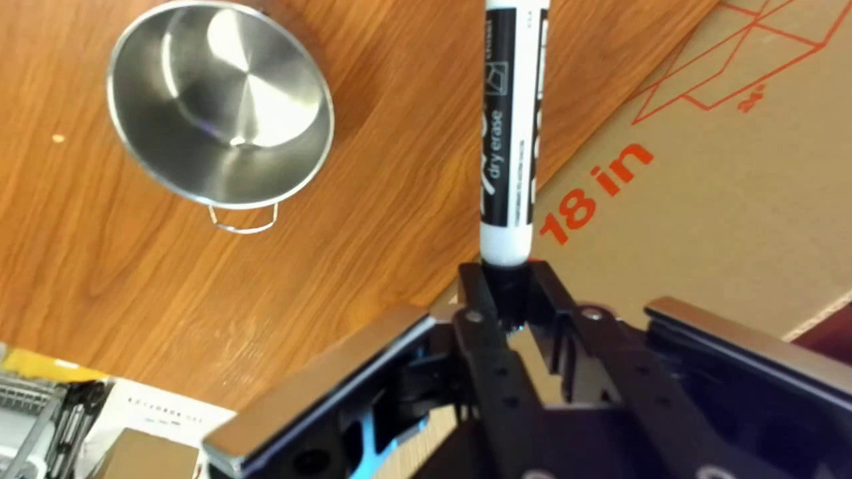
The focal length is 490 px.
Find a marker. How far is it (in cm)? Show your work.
Location: (510, 105)
Opposite edges: (482, 132), (538, 133)
Span in the image = √((538 - 482)² + (133 - 132)²) = 56 px
True span ≈ 1.7 cm
Distance from the camera = focal length · true span / span in the image = 490 · 1.7 / 56 = 14.9 cm
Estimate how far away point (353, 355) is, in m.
0.109
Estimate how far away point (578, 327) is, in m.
0.120
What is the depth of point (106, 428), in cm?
144.2
